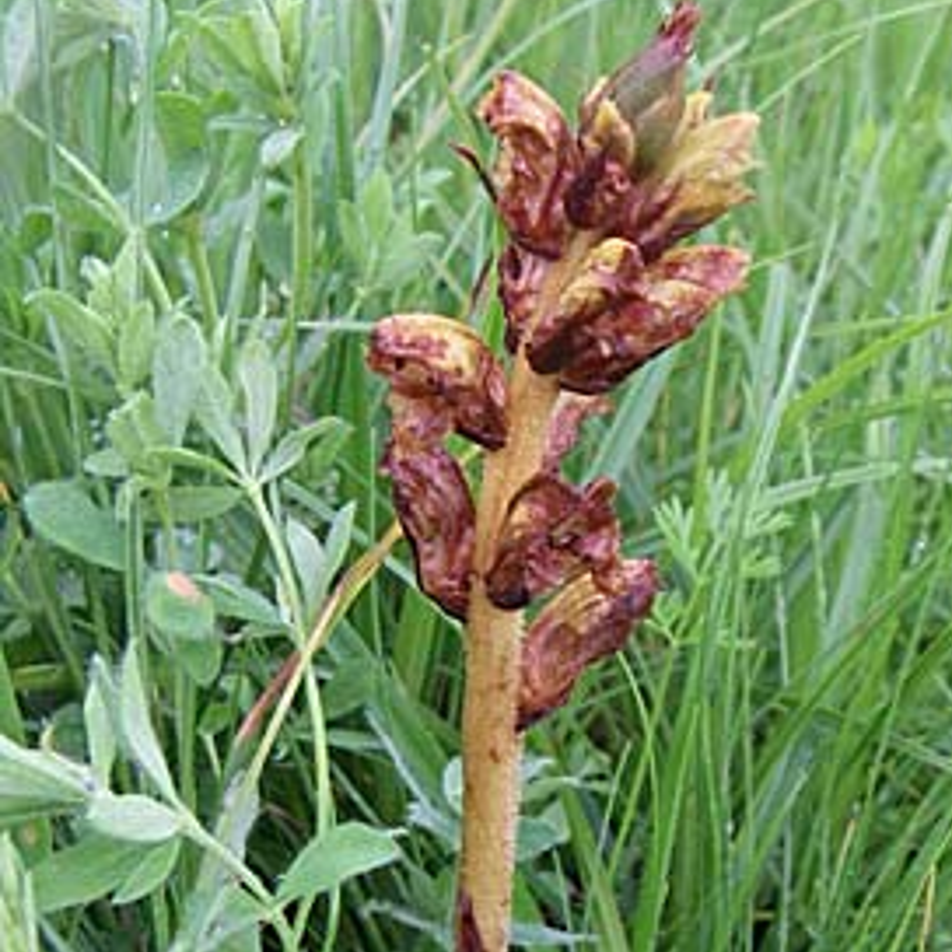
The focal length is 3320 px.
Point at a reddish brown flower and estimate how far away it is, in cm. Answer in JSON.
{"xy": [631, 309], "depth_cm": 32.0}
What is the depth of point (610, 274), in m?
0.317
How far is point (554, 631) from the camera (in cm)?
34.2
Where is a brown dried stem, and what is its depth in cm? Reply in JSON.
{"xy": [477, 845], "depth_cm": 34.4}
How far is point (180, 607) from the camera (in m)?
0.338
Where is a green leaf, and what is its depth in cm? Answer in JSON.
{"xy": [141, 726], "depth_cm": 31.7}
